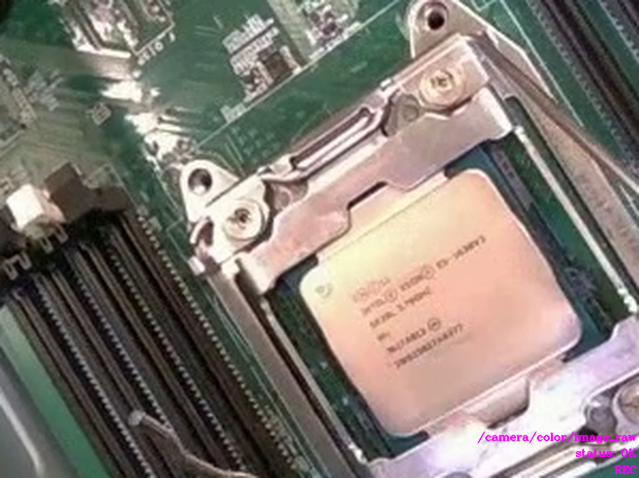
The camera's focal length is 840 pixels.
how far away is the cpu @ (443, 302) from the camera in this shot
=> 16 centimeters
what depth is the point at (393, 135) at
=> 17 centimeters
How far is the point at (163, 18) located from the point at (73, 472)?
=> 10 centimeters
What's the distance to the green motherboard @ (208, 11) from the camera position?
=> 18 centimeters
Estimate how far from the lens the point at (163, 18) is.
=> 18 centimeters
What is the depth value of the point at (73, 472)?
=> 19 centimeters
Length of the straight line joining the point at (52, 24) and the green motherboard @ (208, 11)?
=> 4 centimeters
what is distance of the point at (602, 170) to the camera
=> 16 centimeters
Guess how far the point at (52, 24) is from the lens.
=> 19 centimeters
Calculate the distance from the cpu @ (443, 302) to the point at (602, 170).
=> 4 centimeters
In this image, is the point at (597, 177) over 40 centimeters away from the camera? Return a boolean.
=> False
